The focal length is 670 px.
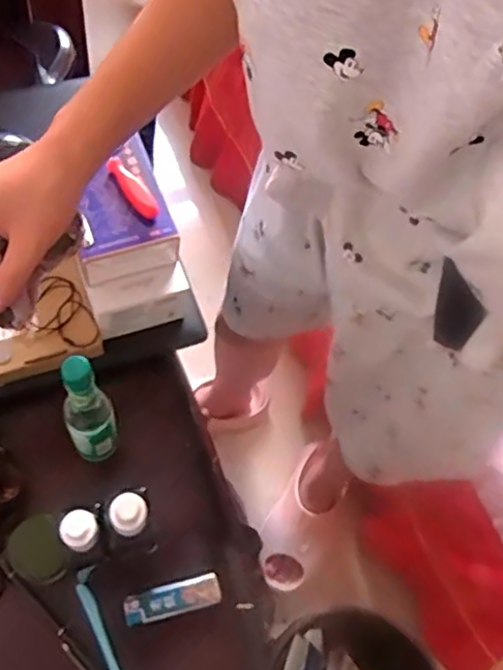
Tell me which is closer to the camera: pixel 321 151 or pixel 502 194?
pixel 502 194

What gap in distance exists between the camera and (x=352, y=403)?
74.7 centimetres

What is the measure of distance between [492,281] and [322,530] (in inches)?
37.67

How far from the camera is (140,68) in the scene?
16.79 inches

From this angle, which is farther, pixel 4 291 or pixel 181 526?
pixel 181 526

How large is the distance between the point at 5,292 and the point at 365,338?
0.333 metres

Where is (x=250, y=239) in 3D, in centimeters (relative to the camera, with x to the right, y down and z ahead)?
(-0.2, -9.7, 67.0)

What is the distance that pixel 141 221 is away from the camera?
0.593m

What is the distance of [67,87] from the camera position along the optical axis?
82.8 centimetres

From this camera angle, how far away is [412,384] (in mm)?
627

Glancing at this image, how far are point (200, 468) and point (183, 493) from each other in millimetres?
28

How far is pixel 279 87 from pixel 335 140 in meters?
0.045

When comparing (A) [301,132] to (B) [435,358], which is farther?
(B) [435,358]

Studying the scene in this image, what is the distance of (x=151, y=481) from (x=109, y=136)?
0.349m

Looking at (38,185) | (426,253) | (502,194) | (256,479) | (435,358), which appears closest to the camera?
(502,194)

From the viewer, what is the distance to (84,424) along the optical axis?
54.1cm

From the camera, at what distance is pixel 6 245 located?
431 mm

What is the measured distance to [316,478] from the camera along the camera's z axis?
1231mm

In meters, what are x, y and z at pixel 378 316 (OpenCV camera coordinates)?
(0.105, -0.016, 0.572)

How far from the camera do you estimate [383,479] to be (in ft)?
2.534

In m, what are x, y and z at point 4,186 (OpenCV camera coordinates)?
(-0.159, -0.096, 0.411)

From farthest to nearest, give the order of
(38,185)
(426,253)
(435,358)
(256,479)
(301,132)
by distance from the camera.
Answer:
1. (256,479)
2. (435,358)
3. (426,253)
4. (38,185)
5. (301,132)

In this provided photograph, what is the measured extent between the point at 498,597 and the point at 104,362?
2.152 ft
